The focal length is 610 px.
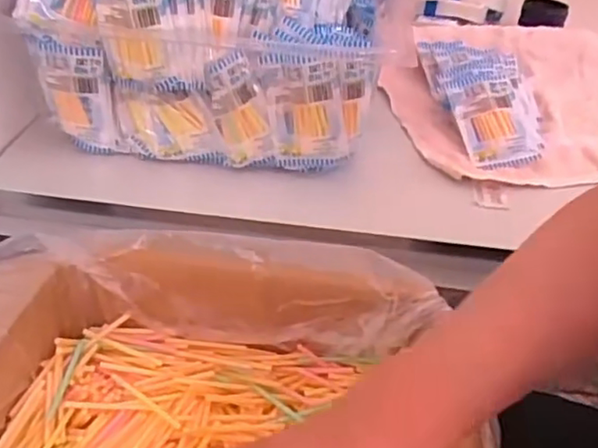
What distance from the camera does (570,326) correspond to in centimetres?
30.7

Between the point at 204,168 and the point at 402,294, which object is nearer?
the point at 402,294

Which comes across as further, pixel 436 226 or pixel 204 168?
pixel 204 168

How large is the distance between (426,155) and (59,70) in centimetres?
34.1

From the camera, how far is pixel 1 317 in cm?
37.2

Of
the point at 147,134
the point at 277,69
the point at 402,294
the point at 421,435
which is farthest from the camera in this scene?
the point at 147,134

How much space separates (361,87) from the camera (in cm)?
49.7

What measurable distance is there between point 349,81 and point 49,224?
29.3cm

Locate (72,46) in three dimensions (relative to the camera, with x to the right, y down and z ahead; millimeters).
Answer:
(-184, -144, 481)

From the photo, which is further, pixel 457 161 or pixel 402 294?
pixel 457 161

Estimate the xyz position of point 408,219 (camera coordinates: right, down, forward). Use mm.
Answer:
(89, -4, 500)

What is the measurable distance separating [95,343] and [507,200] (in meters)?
0.359

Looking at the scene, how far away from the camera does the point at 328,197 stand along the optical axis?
520 millimetres

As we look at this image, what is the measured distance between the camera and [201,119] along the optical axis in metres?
0.526

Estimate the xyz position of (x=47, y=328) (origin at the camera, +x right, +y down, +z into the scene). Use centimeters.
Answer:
(-16.9, 7.0, 41.2)

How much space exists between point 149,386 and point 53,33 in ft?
0.926

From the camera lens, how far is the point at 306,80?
0.482 metres

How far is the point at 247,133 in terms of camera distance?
52.0 centimetres

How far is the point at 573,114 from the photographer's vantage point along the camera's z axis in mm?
680

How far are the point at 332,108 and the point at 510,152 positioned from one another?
0.646 feet

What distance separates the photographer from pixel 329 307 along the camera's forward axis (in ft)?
1.354

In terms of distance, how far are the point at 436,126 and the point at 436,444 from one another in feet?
1.383

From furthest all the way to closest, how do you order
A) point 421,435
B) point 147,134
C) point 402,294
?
point 147,134 → point 402,294 → point 421,435
